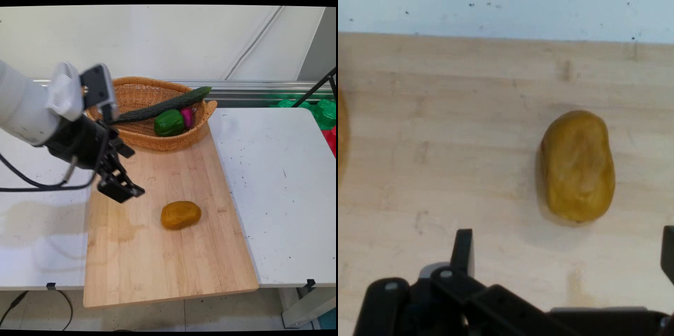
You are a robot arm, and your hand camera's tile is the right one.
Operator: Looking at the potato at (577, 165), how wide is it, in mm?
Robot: roughly 57 mm
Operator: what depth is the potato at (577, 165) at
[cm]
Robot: roughly 33.8 cm
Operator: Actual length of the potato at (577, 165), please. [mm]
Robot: roughly 94 mm
